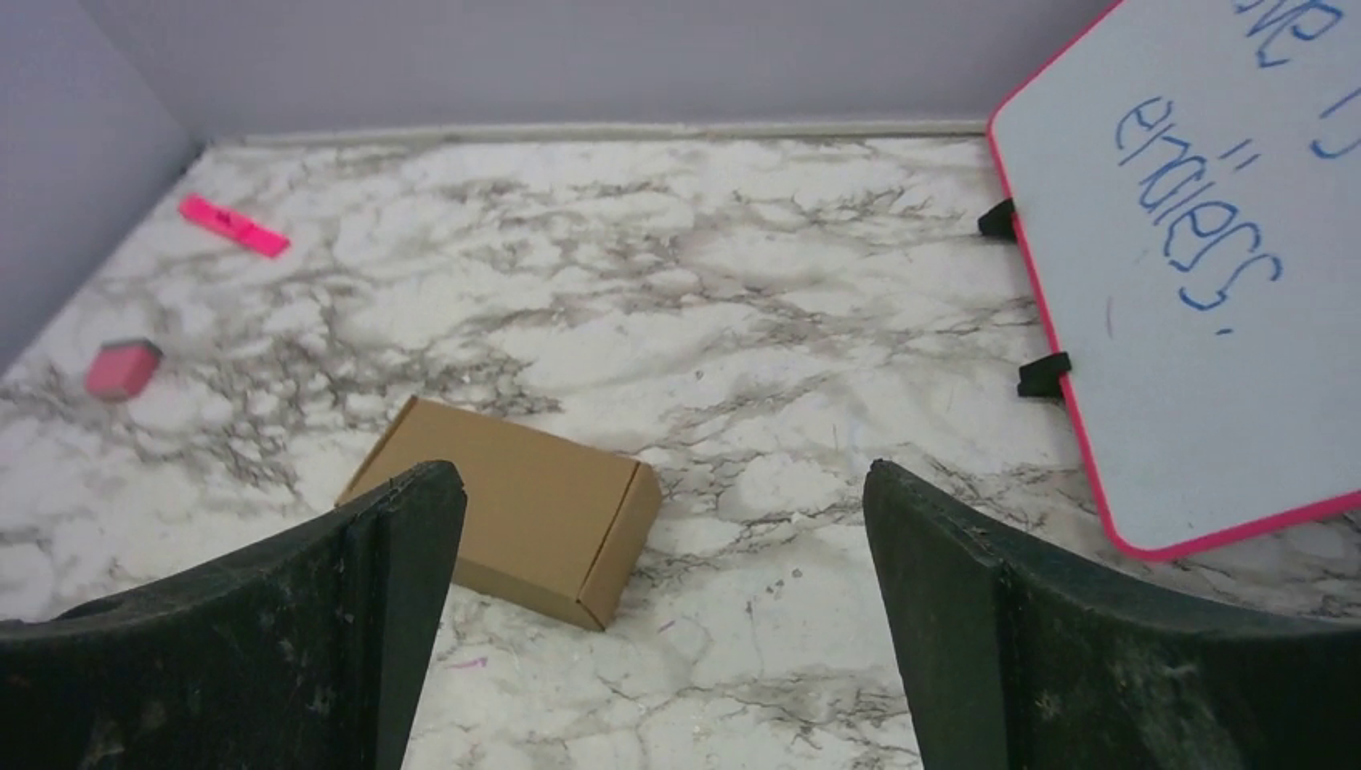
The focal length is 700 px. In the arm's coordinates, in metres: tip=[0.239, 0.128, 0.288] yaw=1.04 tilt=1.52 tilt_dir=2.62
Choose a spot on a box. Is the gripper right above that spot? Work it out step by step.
Box: pixel (564, 498)
Spot straight below the gripper: (751, 734)
Offset right in the image ≈ -0.100 m
Offset up in the image ≈ 0.121 m
Image right, in the arm's axes = (cos(yaw), sin(yaw)) = (cos(1.04), sin(1.04)) = (0.506, 0.862)
Image up, in the arm's axes = (-sin(yaw), cos(yaw)) = (-0.862, 0.506)
Move = offset right × image right + offset up × image up = -0.100 × (0.506, 0.862) + 0.121 × (-0.862, 0.506) = (-0.155, -0.025) m
Target = tip + move = (0.239, 0.128) + (-0.155, -0.025) = (0.084, 0.103) m
Distance to move = √((-0.155)² + (-0.025)²) = 0.157 m
Lined up (within 0.02 m)? 0.157 ≥ 0.02, so no
